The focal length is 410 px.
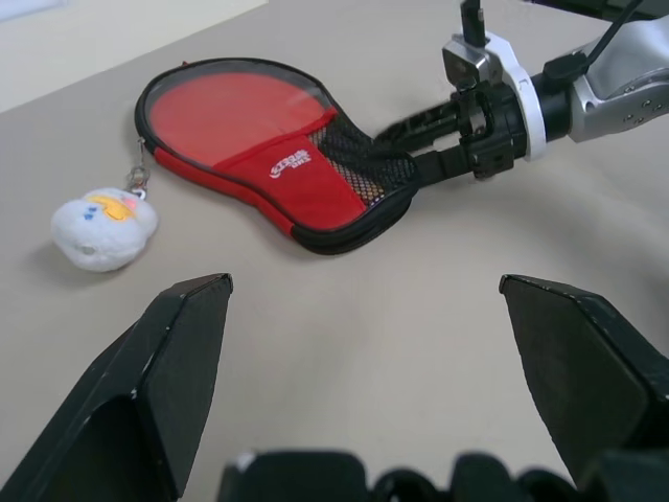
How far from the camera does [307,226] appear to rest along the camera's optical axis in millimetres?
273

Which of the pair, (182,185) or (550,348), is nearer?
(550,348)

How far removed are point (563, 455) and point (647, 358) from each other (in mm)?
25

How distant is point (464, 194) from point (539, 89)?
0.093m

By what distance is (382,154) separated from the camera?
1.024 feet

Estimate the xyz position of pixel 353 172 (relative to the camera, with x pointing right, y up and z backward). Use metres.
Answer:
(0.014, 0.060, -0.307)

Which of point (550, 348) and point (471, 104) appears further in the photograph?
point (471, 104)

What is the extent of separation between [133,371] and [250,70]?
39.3 cm

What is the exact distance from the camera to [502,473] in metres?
0.054

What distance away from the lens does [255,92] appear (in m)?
0.376

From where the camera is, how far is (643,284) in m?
0.284

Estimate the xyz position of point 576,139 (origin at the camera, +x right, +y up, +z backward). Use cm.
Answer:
(16.5, 7.7, -27.7)

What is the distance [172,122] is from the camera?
0.340m

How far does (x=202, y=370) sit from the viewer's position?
80 millimetres

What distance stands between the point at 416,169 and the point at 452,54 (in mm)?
89

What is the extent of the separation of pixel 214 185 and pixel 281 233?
0.210ft

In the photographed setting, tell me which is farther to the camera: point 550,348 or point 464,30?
point 464,30

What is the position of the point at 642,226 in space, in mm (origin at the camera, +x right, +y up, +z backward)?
(241, 21, -318)

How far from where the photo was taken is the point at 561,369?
7.7 centimetres

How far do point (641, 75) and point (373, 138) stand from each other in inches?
7.00

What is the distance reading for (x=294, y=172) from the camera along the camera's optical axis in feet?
1.002
